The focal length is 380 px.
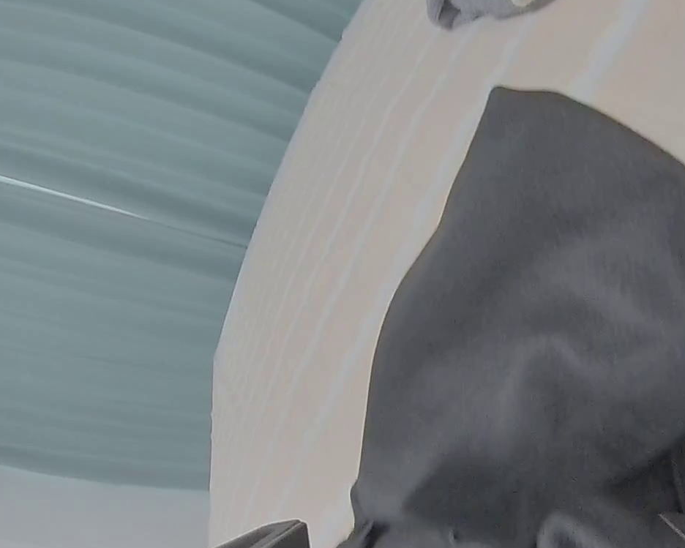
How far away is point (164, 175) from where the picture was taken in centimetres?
134.9

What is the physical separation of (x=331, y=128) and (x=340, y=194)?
0.738 feet

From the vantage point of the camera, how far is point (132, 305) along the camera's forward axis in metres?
1.556

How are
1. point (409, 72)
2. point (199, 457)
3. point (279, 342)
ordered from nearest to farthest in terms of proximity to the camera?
1. point (409, 72)
2. point (279, 342)
3. point (199, 457)

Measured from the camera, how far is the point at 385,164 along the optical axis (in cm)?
31.3

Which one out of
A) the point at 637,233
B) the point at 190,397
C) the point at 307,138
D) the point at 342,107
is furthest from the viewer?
the point at 190,397

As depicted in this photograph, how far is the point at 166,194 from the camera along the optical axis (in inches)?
54.50

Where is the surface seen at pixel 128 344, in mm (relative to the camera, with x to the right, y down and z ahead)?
(-955, 274, 1638)

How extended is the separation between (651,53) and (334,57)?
92.3 cm

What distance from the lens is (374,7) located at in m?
0.691

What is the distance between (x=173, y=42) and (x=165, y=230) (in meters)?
0.638

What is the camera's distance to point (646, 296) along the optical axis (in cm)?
7.1

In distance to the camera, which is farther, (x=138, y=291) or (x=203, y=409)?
(x=203, y=409)

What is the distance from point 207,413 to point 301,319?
5.808ft

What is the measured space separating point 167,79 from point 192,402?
1.416 m

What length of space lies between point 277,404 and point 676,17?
45.7 cm

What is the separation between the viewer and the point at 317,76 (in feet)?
4.176

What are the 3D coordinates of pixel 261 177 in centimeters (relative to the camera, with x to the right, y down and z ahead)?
(-29.8, -34.6, 141.7)

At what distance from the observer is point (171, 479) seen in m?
2.120

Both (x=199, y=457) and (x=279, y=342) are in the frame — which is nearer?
(x=279, y=342)

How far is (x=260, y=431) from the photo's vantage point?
0.474 m

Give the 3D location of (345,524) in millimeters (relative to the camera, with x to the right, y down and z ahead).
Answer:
(-7, 158, 215)

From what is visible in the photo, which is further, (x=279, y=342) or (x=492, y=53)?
(x=279, y=342)
